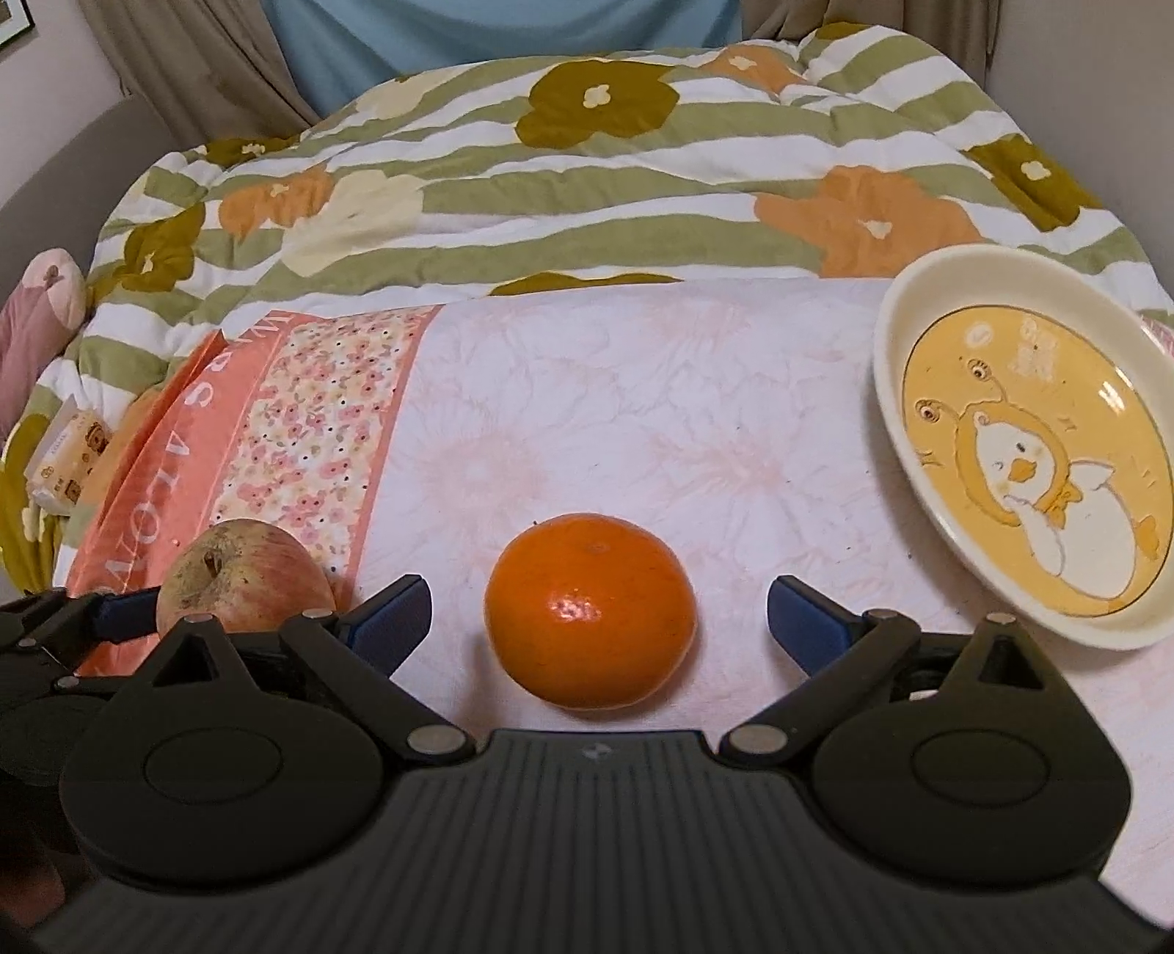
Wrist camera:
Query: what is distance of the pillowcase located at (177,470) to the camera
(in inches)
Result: around 10.0 inches
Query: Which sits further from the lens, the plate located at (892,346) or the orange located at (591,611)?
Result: the plate
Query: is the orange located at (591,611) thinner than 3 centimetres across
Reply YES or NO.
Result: NO
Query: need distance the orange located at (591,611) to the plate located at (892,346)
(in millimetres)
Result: around 158 millimetres
